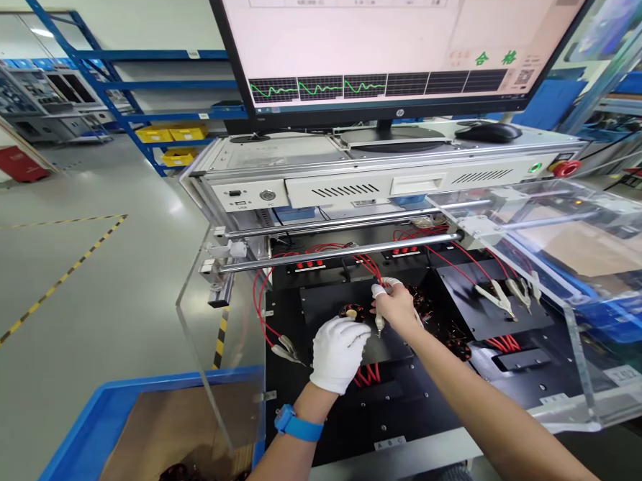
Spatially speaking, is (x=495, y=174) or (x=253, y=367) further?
(x=253, y=367)

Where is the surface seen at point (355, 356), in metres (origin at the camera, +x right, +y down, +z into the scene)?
(0.053, 0.231, 0.334)

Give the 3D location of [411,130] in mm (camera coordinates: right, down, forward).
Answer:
(184, -297, 453)

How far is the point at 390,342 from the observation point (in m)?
0.415

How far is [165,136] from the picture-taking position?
2987mm

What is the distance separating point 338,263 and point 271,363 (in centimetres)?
35.0

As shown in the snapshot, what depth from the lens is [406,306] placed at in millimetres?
337

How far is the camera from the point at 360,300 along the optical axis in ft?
1.489

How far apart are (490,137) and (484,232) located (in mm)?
265

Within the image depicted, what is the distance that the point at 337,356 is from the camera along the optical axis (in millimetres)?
322

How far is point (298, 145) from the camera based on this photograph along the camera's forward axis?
0.440 metres

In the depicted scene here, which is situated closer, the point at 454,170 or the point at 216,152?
the point at 454,170

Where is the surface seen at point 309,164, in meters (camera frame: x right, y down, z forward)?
(-0.017, -0.156, 0.352)

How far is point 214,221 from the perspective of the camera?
1.282ft

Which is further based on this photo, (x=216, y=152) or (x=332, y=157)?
(x=216, y=152)

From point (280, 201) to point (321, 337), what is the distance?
0.969ft

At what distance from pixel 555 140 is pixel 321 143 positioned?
42.3cm

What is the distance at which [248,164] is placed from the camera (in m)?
0.352

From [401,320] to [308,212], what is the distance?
72.7 centimetres

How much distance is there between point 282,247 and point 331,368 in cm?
52.7

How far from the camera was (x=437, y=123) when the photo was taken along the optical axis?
1.703ft
